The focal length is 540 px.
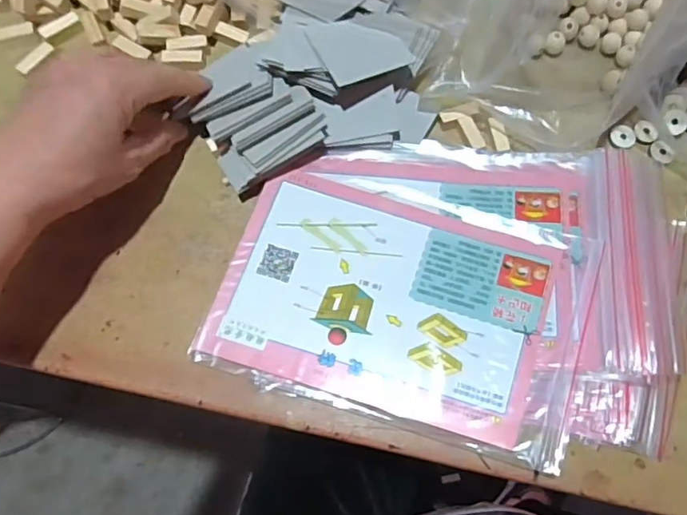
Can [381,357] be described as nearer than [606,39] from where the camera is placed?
Yes

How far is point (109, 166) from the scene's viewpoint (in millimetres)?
349

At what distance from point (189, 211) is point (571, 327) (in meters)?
0.28

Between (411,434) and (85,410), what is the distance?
958 mm

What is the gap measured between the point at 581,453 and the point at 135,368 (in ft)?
0.96

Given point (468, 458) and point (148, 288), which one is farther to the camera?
point (148, 288)

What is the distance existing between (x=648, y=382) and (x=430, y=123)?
239 millimetres

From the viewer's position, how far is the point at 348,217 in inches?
15.23

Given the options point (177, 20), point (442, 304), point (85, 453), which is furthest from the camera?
point (85, 453)

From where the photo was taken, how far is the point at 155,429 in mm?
1058

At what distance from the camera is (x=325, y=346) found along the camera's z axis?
13.77 inches

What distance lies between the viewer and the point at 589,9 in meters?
0.43

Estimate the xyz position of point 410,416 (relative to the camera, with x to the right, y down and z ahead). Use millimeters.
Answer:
(43, 102, 332)

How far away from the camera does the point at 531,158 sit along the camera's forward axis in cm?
39.4

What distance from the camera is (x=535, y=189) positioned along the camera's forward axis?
1.249 ft

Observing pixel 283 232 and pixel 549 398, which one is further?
pixel 283 232

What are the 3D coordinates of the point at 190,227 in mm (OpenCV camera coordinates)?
(-105, -19, 398)

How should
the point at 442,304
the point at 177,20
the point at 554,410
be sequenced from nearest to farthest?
the point at 554,410 < the point at 442,304 < the point at 177,20

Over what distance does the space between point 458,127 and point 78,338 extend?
0.991 ft

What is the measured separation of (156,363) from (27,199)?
0.12 meters

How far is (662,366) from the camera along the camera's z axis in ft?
1.03

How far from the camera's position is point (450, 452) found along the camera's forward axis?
32.5 centimetres

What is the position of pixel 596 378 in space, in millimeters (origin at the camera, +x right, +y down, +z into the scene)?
(162, 78, 323)
